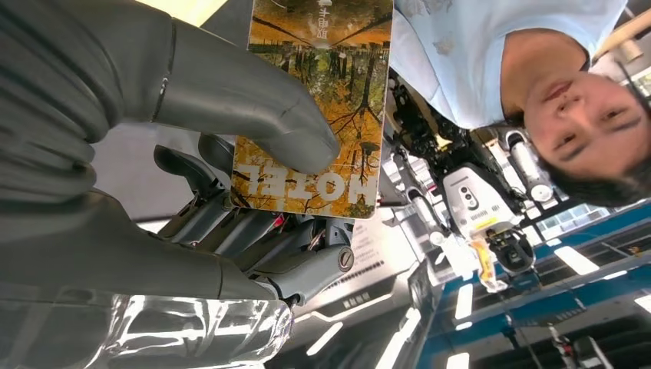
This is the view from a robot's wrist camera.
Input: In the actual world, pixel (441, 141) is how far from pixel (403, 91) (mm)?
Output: 417 millimetres.
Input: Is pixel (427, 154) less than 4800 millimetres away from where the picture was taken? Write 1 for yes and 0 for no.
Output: 1
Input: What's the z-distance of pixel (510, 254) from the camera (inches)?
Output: 70.6 inches.
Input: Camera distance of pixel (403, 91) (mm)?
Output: 2077 millimetres.
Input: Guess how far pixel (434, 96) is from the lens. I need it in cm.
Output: 72.3 centimetres.
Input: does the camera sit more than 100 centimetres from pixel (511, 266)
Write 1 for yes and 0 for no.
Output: 1
